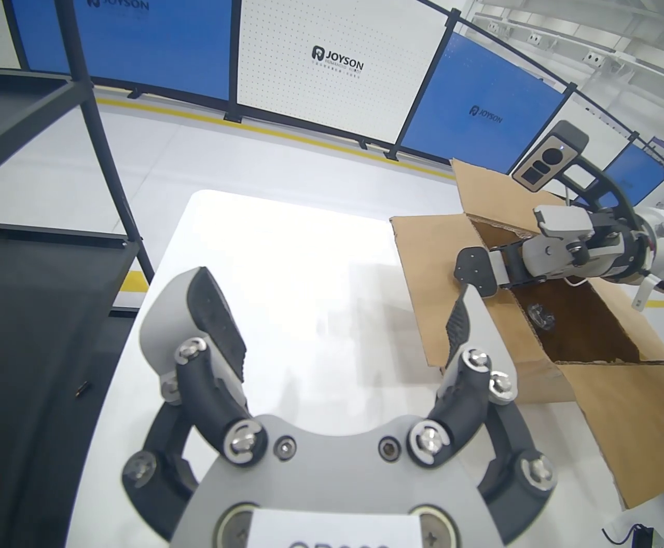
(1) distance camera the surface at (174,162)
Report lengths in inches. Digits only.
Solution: 56.6
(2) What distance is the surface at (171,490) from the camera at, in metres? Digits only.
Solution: 0.062
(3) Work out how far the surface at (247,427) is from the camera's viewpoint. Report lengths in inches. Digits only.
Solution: 2.4
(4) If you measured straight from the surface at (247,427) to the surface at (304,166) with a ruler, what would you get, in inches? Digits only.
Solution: 78.2
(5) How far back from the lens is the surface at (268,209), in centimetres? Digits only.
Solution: 49.0
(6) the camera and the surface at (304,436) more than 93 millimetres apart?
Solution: No.
